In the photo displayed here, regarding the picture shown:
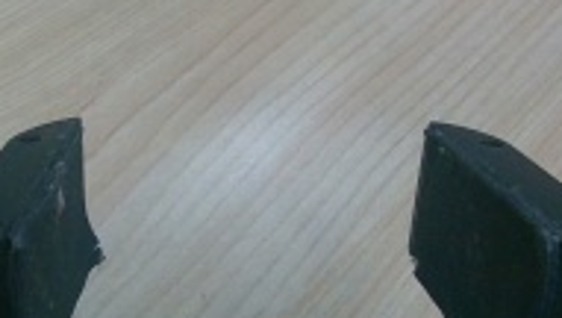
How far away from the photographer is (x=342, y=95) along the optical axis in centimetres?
20.2

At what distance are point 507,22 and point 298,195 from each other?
0.104m

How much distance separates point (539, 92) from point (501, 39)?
0.024 m

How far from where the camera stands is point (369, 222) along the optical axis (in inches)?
6.96

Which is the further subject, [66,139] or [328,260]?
[328,260]

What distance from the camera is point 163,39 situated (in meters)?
0.208

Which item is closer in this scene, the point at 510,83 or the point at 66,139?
the point at 66,139

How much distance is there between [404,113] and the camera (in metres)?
0.200

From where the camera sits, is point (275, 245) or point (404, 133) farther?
point (404, 133)

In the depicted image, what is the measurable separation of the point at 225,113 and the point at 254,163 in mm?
20

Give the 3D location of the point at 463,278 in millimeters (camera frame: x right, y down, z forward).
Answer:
(26, 17, 98)

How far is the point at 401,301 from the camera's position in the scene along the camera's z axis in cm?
16.4

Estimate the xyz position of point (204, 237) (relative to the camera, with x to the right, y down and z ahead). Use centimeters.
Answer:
(-2.1, 2.1, 16.8)

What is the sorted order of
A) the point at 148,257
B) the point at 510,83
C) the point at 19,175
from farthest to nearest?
the point at 510,83
the point at 148,257
the point at 19,175

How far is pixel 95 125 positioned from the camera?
18.5 cm

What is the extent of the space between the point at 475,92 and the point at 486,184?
12.4cm

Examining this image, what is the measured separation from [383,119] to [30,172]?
0.133m

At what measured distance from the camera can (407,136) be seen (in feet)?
0.640

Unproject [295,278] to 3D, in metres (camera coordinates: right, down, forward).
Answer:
(0.003, 0.030, 0.165)

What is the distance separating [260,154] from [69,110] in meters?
0.060

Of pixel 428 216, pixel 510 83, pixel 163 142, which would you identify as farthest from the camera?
pixel 510 83

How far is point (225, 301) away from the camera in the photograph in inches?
6.25

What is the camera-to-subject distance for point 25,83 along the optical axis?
0.191 metres
